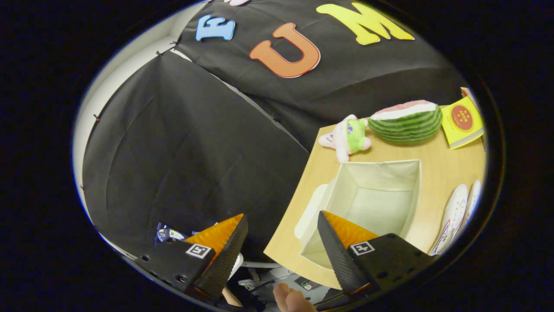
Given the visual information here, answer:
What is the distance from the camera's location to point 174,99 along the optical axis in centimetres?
59.2

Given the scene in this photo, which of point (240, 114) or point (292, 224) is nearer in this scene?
point (292, 224)

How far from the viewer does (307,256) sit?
248 mm

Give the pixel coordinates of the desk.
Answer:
[437,173]

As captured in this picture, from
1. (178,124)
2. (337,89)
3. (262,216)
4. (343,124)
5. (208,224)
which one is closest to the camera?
(343,124)

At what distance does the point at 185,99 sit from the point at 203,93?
0.128m

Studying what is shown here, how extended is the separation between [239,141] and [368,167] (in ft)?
2.480

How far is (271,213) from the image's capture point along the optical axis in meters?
0.982

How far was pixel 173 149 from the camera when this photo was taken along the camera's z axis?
63.4 centimetres

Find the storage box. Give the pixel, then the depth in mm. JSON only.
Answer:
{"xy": [376, 190], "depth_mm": 346}

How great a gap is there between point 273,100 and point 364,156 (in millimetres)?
617

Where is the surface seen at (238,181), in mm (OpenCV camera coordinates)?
(-273, 175, 863)

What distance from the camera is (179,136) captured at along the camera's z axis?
0.651m

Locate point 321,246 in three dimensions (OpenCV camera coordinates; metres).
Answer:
(0.108, 0.268, 0.283)

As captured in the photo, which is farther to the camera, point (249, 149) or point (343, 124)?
point (249, 149)

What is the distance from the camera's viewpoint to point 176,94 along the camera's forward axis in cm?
59.3

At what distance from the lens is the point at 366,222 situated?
300 mm

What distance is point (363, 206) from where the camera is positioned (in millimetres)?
345

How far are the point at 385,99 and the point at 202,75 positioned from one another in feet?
3.562
